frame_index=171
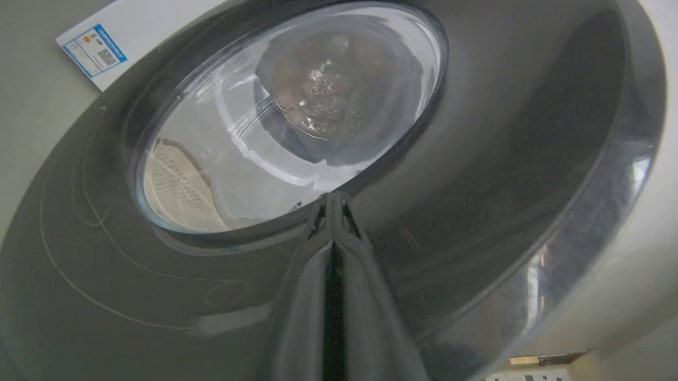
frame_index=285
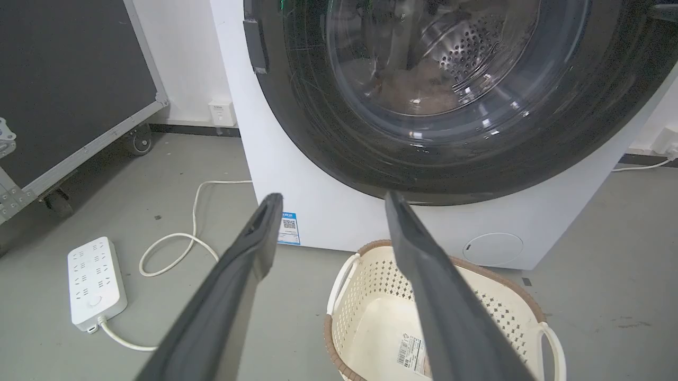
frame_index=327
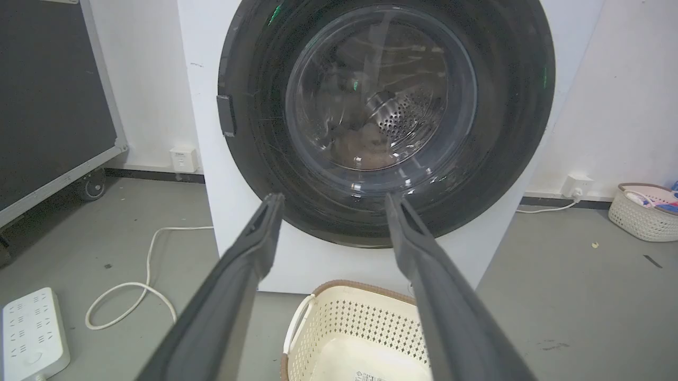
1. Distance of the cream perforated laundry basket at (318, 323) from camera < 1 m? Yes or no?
Yes
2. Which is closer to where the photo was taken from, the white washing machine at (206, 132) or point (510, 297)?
Pretty sure it's the white washing machine at (206, 132).
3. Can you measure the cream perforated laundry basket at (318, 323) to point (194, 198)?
Approximately 0.766 m.
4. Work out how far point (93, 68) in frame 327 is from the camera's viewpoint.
Point (93, 68) in frame 327 sits about 0.865 m away.
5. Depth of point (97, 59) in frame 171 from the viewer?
0.482 m.
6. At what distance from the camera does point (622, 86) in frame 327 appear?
It's 0.894 m away.
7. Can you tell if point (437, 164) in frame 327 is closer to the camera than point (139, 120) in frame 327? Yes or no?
Yes
